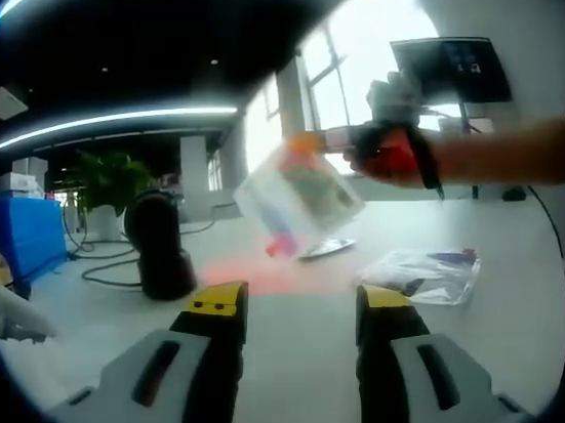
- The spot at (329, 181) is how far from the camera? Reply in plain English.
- 10.8 inches, roughly.
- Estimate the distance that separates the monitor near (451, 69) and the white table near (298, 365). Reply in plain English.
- ~48.2 inches
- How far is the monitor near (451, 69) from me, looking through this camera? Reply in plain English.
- About 24.7 inches from the camera.
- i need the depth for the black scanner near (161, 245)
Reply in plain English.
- 9.7 inches or so.
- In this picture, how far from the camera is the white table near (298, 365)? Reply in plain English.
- 5.1 inches, roughly.
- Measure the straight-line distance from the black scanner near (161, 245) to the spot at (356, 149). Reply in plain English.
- It's about 10.8 inches.
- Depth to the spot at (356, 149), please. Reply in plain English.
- Somewhere near 9.8 inches.
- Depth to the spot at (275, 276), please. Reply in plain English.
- Its depth is about 13.9 inches.
